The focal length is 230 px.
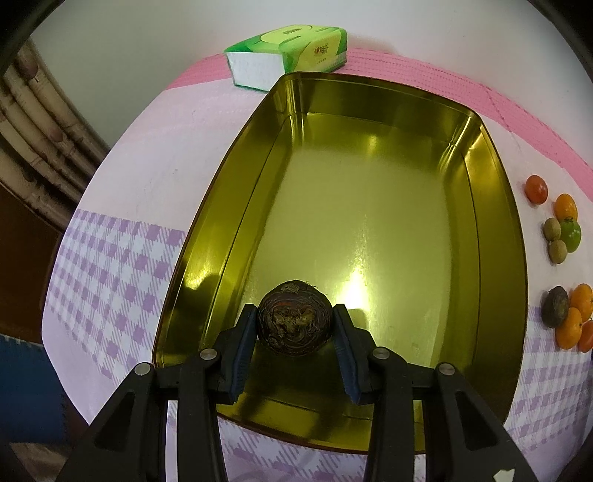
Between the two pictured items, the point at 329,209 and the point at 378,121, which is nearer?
the point at 329,209

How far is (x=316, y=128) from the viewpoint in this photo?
18.4cm

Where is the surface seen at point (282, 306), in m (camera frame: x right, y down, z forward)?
(-0.006, 0.025, 0.104)

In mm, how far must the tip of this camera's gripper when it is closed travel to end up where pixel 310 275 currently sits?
24

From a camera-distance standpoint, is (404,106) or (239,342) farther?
(404,106)

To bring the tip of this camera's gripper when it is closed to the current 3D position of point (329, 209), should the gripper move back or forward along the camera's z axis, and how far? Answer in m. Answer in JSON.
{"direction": "forward", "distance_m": 0.022}

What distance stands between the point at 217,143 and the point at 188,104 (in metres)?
0.13

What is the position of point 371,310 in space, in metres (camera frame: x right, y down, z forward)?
(0.045, 0.035, 0.126)

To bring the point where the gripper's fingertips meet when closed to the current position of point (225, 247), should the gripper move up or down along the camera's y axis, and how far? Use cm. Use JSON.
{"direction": "up", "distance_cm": 3.7}

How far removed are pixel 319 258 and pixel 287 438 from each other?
0.10 meters

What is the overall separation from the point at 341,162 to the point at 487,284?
141 millimetres

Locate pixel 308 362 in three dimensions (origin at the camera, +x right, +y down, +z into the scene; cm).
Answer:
(0.7, 6.3, 11.9)

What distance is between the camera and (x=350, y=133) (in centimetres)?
17.8

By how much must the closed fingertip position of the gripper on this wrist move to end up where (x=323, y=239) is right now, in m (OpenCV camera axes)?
(0.019, -0.043, 0.015)

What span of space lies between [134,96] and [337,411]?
2.693 ft

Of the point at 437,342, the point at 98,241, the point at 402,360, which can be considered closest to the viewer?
the point at 402,360

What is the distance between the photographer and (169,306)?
91mm

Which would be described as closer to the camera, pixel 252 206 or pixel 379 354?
pixel 379 354

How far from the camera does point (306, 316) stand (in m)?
0.10

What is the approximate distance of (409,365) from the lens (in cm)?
7.2

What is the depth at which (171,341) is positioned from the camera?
0.301 ft

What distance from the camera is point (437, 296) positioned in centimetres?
12.3

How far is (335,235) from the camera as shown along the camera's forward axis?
145 millimetres

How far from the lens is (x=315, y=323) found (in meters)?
0.10

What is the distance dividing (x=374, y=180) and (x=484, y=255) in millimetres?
101

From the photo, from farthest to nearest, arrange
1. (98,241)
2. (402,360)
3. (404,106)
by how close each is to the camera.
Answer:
(98,241), (404,106), (402,360)

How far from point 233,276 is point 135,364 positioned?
0.352 ft
